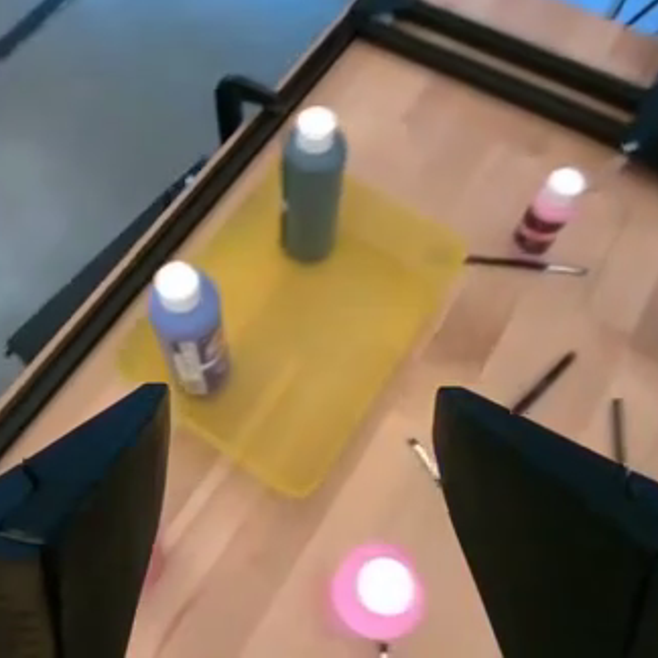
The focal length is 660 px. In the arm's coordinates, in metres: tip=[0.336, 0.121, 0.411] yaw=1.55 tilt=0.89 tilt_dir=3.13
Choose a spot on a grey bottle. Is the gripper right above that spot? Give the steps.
Grey bottle: pixel (309, 185)
Spot straight below the gripper: (264, 625)
Gap right in the picture ≈ 0.038 m
Gap up in the picture ≈ 0.293 m
Picture right, in the arm's axes = (cos(yaw), sin(yaw)) = (cos(1.55), sin(1.55)) = (0.021, 1.000)
Picture up, in the arm's axes = (-sin(yaw), cos(yaw)) = (-1.000, 0.021)
Move = gap right × picture right + gap up × picture up = 0.038 × (0.021, 1.000) + 0.293 × (-1.000, 0.021) = (-0.292, 0.044) m
Target = tip + move = (0.336, 0.121) + (-0.292, 0.044) = (0.044, 0.165) m
Distance to move = √((-0.292)² + 0.044²) = 0.295 m
Lined up (within 0.02 m)? 0.295 ≥ 0.02, so no
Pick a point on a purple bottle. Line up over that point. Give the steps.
Purple bottle: pixel (189, 325)
Spot straight below the gripper: (264, 625)
Gap right in the picture ≈ -0.048 m
Gap up in the picture ≈ 0.167 m
Picture right, in the arm's axes = (cos(yaw), sin(yaw)) = (cos(1.55), sin(1.55)) = (0.021, 1.000)
Picture up, in the arm's axes = (-sin(yaw), cos(yaw)) = (-1.000, 0.021)
Move = gap right × picture right + gap up × picture up = -0.048 × (0.021, 1.000) + 0.167 × (-1.000, 0.021) = (-0.168, -0.044) m
Target = tip + move = (0.336, 0.121) + (-0.168, -0.044) = (0.168, 0.077) m
Distance to move = √((-0.168)² + (-0.044)²) = 0.174 m
Lined up already (within 0.02 m)? 0.174 ≥ 0.02, so no
